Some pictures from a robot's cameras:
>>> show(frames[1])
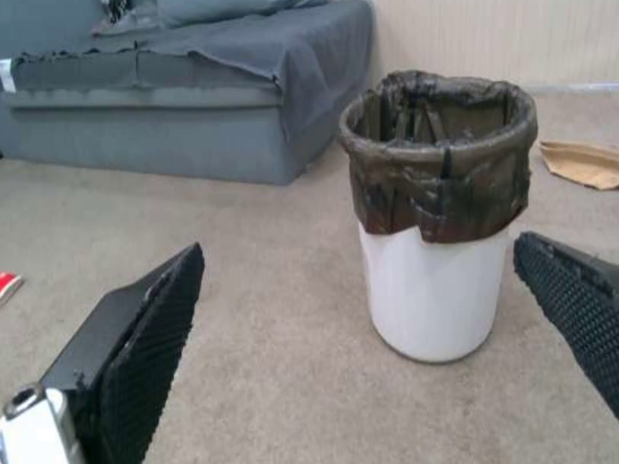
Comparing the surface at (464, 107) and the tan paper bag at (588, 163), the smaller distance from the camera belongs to the surface at (464, 107).
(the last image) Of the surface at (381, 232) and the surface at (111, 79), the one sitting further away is the surface at (111, 79).
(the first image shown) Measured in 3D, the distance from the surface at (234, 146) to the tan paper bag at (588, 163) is 90 centimeters.
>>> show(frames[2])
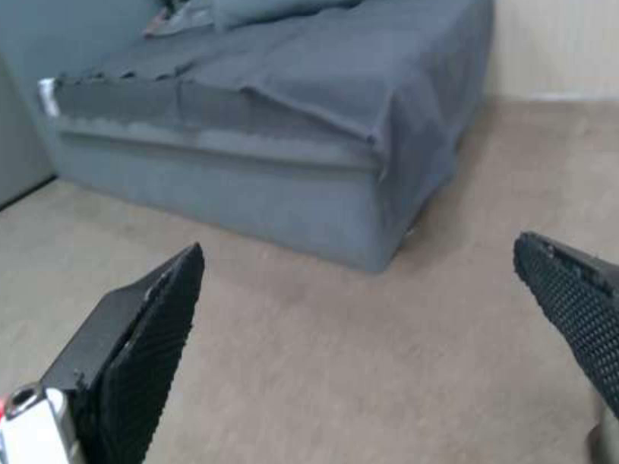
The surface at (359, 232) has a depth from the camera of 67 centimeters.
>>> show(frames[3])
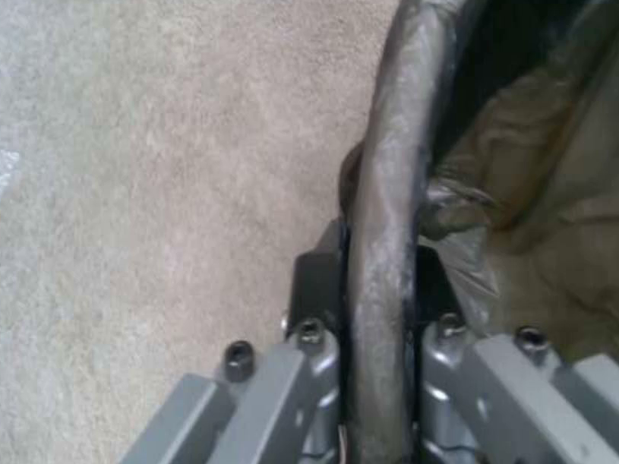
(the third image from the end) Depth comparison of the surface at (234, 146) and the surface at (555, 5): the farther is the surface at (555, 5).
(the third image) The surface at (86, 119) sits 33 centimeters from the camera.
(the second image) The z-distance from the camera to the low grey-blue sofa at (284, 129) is 64 centimeters.
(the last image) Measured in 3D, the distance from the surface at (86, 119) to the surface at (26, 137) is 5 centimeters.
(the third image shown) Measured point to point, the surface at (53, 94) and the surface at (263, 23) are 19 centimeters apart.
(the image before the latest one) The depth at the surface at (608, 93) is 100 centimeters.
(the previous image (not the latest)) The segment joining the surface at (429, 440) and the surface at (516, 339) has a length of 19 centimeters.
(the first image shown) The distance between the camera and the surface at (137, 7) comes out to 176 centimeters.
